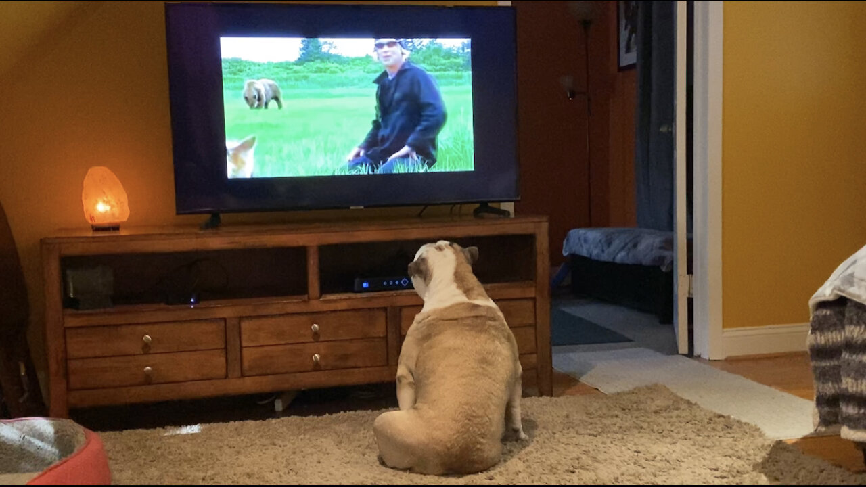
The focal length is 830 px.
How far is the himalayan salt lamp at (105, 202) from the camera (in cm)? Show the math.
Opposite edges: (105, 166), (105, 231)
Actual size ~ 21.9 cm
Apparent size = 231 - 166 = 65 px
Distance = focal length * actual size / apparent size = 830 * 21.9 / 65 = 279.6 cm
